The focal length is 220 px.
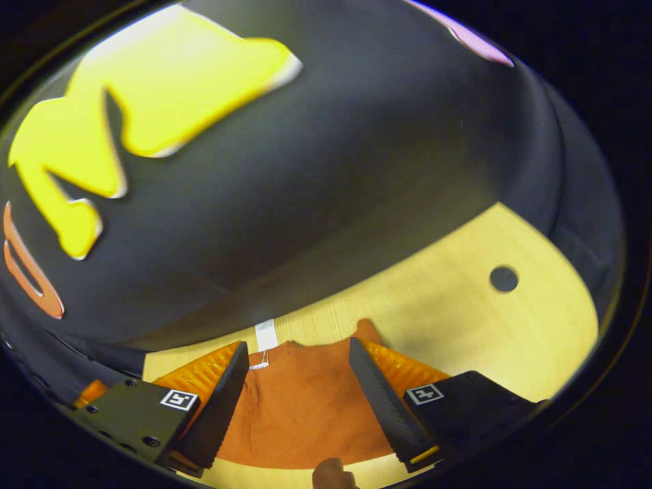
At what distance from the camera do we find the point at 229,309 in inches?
13.10

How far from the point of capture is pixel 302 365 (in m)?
0.32

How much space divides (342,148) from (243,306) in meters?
0.31

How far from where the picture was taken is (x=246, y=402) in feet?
0.93

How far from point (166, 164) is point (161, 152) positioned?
0.046ft

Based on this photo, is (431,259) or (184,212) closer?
(184,212)

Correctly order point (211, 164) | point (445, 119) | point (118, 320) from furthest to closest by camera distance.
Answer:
point (118, 320), point (445, 119), point (211, 164)

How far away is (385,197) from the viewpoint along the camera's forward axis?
25.1 centimetres

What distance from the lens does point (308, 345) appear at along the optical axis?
360 millimetres

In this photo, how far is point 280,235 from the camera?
0.24m

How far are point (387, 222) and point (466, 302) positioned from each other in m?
0.21

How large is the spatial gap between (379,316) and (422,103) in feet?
1.19

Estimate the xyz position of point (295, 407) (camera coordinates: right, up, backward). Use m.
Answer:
(-0.037, -0.299, -0.256)

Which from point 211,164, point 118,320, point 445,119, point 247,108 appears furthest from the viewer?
point 118,320

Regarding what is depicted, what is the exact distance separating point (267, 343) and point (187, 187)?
0.37m

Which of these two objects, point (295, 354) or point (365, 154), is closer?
point (365, 154)

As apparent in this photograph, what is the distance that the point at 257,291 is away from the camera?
31.2cm

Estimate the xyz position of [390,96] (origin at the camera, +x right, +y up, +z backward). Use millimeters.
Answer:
(68, 161, -156)

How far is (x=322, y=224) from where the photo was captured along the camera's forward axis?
0.25m

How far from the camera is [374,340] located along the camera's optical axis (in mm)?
316

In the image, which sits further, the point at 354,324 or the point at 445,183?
the point at 354,324

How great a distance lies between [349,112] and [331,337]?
0.38 m

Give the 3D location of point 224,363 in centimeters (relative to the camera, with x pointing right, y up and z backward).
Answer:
(-5.4, -7.5, -9.4)
